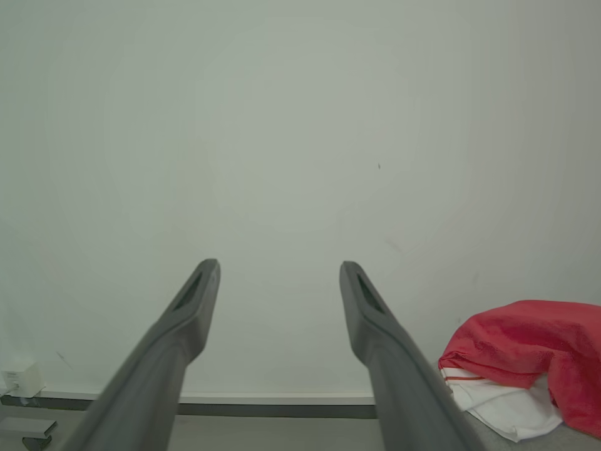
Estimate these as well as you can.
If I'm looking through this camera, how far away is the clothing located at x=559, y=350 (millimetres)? 295
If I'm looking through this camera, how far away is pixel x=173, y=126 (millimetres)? 633
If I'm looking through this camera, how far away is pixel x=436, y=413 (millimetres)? 60
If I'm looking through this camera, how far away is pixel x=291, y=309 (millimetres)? 686
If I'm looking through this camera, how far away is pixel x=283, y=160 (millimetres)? 626
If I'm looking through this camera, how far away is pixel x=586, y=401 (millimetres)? 272
